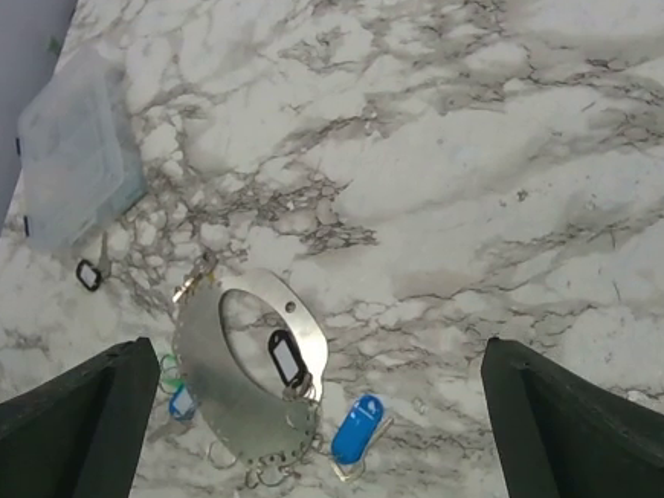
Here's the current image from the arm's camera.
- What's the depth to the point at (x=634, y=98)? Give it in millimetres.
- 348 millimetres
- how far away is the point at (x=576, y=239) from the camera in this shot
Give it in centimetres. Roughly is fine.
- 34 centimetres
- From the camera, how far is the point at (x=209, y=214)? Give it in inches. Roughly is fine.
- 21 inches
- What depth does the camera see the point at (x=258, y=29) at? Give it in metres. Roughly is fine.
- 0.57 metres
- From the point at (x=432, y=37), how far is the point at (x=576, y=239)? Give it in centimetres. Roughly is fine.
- 19 centimetres
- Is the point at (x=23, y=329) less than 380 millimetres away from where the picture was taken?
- no
